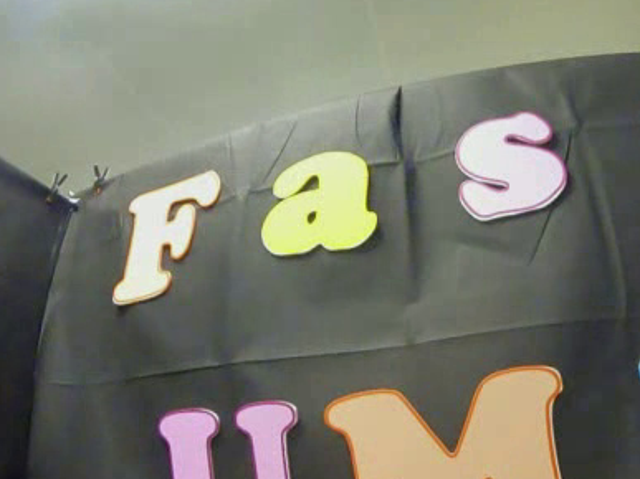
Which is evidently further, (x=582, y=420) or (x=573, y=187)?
(x=573, y=187)

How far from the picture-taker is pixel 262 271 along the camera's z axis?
1.021m

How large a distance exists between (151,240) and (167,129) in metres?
0.513

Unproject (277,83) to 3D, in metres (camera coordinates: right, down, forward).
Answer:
(-0.145, -0.539, 1.589)

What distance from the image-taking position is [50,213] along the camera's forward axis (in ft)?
4.813

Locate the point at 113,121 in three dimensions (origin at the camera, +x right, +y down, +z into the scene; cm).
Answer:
(-63.9, -44.8, 157.6)

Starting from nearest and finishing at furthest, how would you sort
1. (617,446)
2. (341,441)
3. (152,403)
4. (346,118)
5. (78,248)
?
1. (617,446)
2. (341,441)
3. (152,403)
4. (346,118)
5. (78,248)

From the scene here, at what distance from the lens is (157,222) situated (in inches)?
49.84

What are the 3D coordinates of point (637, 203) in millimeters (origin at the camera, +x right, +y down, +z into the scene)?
(497, -95, 782)

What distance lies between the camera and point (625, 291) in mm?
722

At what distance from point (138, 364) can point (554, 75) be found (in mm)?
1036

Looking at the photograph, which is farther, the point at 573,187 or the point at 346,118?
the point at 346,118

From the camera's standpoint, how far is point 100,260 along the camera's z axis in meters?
1.300

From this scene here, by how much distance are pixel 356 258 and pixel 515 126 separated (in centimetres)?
40.0

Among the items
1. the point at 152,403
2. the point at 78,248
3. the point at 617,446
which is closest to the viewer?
the point at 617,446

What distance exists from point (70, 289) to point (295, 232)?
0.658 m

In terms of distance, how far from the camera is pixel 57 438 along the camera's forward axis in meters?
1.028

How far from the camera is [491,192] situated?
0.900 meters

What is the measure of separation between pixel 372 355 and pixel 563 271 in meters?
0.330

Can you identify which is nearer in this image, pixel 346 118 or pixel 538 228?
pixel 538 228

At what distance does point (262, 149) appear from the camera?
123.2cm

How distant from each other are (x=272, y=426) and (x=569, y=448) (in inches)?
17.95

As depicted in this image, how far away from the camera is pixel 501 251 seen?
2.761 ft
